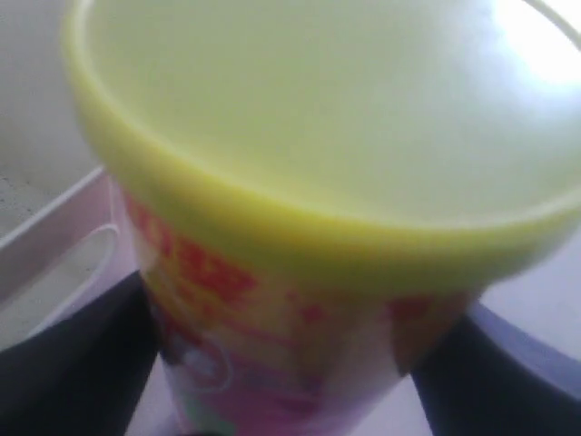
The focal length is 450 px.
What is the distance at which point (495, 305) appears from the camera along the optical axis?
0.264 metres

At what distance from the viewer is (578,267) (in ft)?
0.957

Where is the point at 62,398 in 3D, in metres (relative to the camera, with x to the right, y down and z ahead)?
(-0.028, 0.024, 0.055)

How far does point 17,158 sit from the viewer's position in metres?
0.273

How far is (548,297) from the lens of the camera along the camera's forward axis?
274mm

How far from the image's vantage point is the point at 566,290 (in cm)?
27.9

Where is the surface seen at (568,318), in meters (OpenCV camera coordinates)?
(0.166, 0.071, 0.267)

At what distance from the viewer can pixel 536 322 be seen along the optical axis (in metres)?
0.262

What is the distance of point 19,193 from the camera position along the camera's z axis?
263 mm

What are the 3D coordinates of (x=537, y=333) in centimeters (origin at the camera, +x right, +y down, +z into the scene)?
(14.2, 7.7, 25.7)

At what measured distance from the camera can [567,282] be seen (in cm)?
28.3

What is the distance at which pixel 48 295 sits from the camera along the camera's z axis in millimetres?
233
